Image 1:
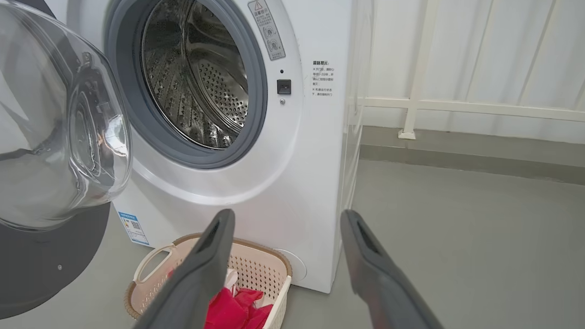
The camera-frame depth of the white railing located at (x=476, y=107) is 117.1 centimetres.
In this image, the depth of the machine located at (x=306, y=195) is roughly 47.8 centimetres.
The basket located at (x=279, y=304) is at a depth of 41.8 centimetres.
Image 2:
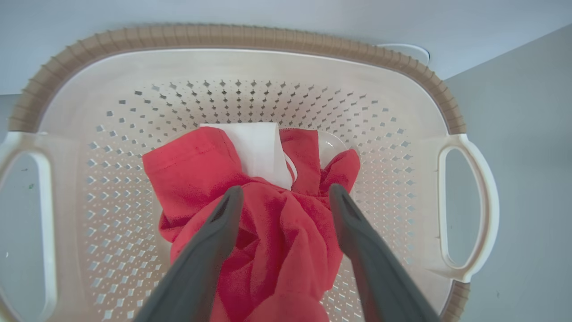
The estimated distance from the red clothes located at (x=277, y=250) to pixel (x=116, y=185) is 15.5 centimetres.
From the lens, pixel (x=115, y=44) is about 12.9 centimetres away.
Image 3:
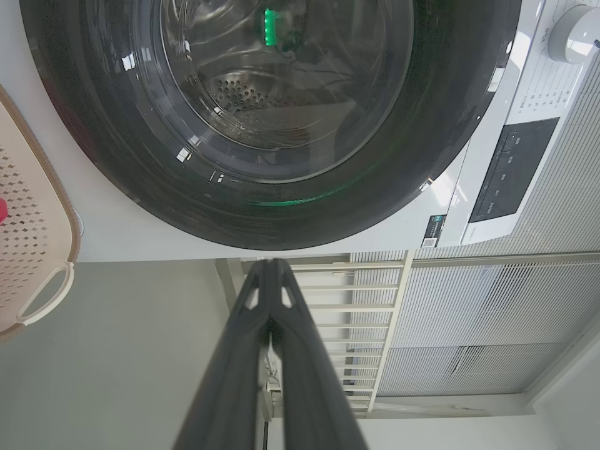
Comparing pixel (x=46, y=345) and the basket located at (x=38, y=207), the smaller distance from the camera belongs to the basket located at (x=38, y=207).
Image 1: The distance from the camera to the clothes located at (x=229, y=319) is 44.7 centimetres.
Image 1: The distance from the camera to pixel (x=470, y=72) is 117.7 centimetres.
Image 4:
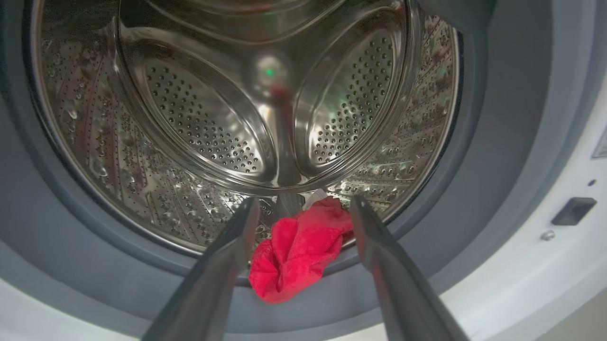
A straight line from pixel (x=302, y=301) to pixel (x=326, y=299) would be 2.2 centimetres long.
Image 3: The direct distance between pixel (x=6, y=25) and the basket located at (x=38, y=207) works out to 23.1 centimetres.
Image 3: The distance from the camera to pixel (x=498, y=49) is 30.5 centimetres.
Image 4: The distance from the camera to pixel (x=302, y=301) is 21.4 centimetres.
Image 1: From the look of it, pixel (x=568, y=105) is 110.9 centimetres from the camera.
